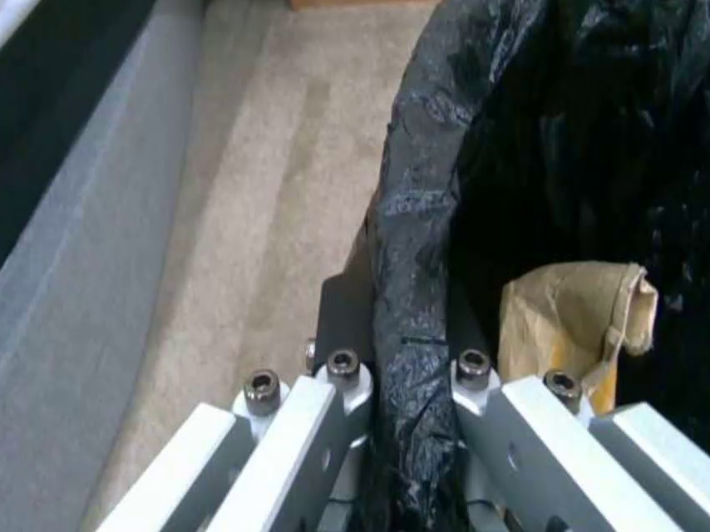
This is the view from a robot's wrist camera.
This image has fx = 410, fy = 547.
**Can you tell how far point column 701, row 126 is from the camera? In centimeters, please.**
16.5

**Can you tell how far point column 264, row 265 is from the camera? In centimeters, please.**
57.3

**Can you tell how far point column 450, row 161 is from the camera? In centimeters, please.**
11.3

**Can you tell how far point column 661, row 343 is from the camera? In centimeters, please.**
20.4

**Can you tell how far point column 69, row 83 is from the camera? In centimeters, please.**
42.3

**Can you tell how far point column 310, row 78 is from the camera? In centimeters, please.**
76.5

